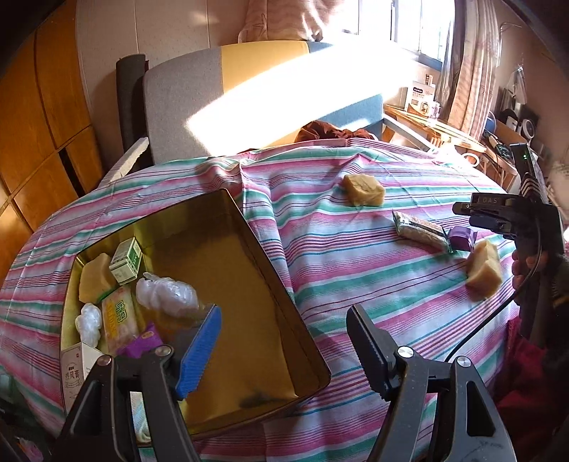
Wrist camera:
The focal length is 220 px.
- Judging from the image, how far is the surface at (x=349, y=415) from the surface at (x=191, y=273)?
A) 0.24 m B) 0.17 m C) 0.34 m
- A
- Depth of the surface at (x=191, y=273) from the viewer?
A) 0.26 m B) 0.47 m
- A
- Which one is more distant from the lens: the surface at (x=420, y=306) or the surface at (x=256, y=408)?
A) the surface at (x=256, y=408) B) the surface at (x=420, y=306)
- B
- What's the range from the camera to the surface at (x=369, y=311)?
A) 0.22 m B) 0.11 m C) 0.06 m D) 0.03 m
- A
